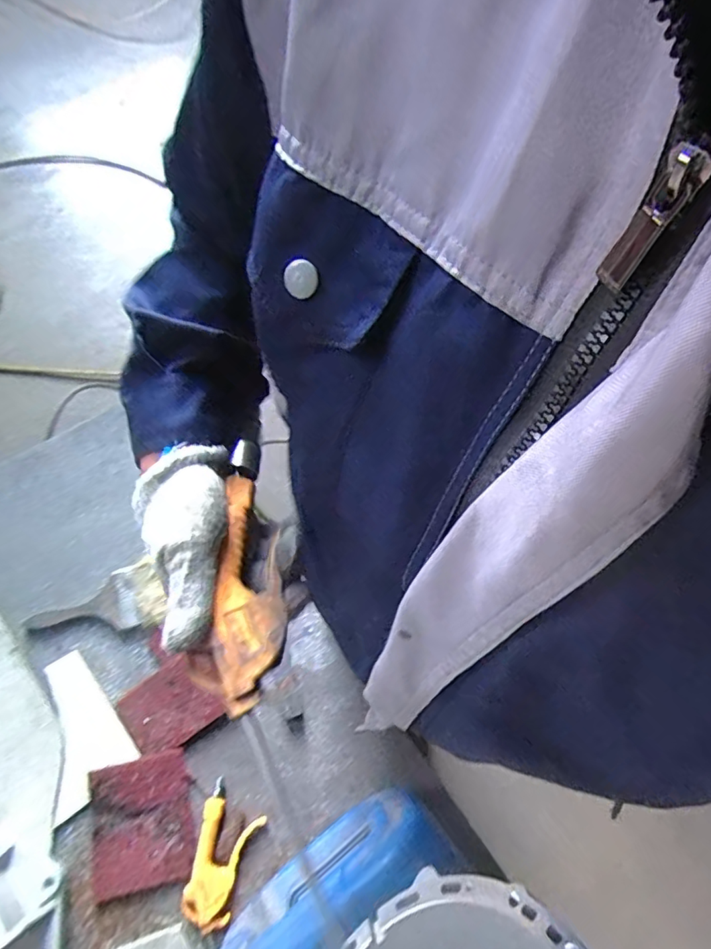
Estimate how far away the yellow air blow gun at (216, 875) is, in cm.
69.5
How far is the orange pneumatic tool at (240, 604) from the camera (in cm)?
32.3
